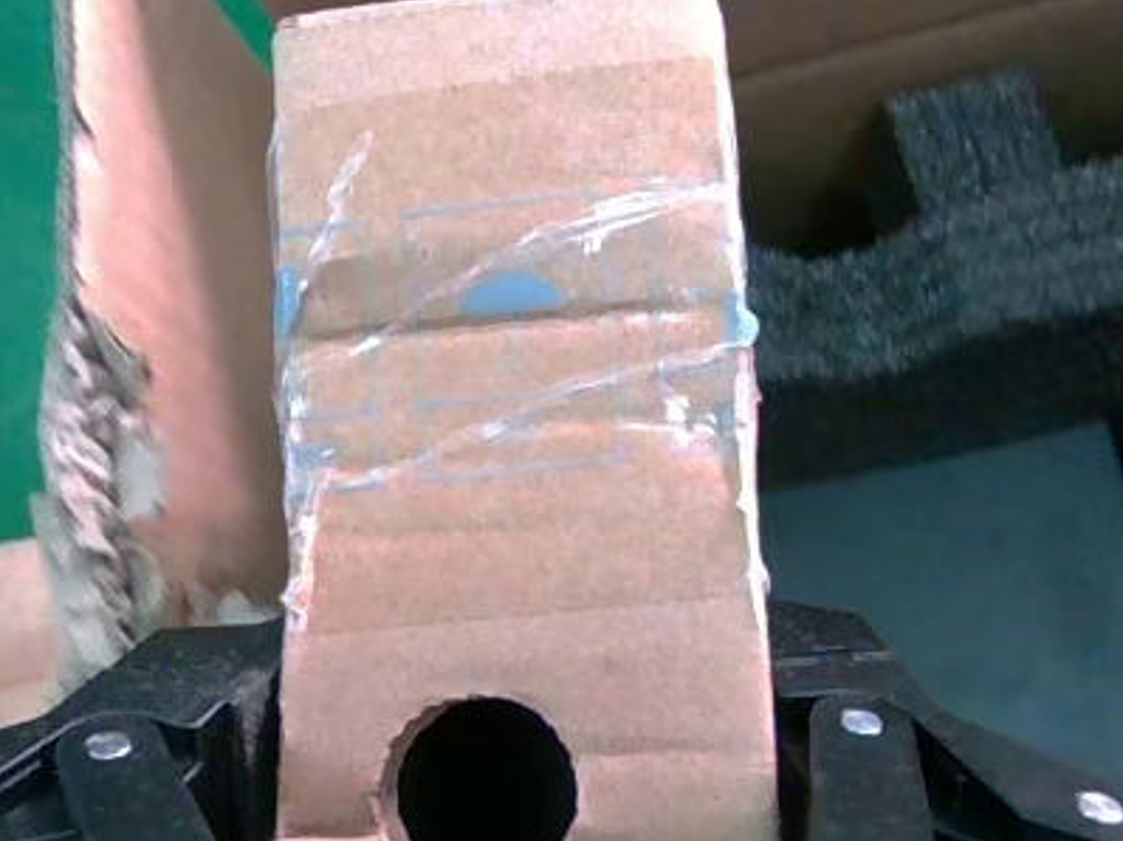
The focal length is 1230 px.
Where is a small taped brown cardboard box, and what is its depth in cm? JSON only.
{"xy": [512, 565], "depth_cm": 13.1}
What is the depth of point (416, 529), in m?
0.134
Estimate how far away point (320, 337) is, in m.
0.139
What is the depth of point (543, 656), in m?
0.129
